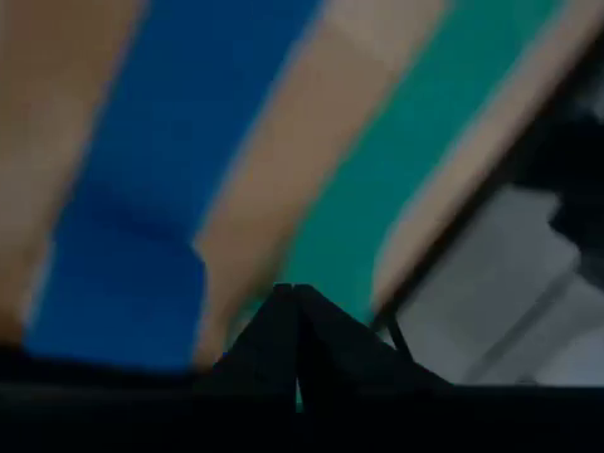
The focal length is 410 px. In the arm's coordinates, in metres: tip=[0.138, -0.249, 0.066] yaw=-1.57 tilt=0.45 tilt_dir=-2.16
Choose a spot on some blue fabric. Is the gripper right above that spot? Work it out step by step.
Blue fabric: pixel (117, 316)
Where the gripper would land: (210, 179)
Offset right in the picture ≈ -0.049 m
Offset up in the picture ≈ -0.059 m
Picture right, in the arm's axes = (cos(yaw), sin(yaw)) = (cos(-1.57), sin(-1.57)) = (0.001, -1.000)
Picture up, in the arm's axes = (-sin(yaw), cos(yaw)) = (1.000, 0.001)
Move = offset right × picture right + offset up × picture up = -0.049 × (0.001, -1.000) + (-0.059) × (1.000, 0.001) = (-0.059, 0.049) m
Target = tip + move = (0.138, -0.249) + (-0.059, 0.049) = (0.079, -0.200) m
Length of the move = √((-0.059)² + 0.049²) = 0.077 m
Lined up (within 0.02 m)? 0.077 ≥ 0.02, so no
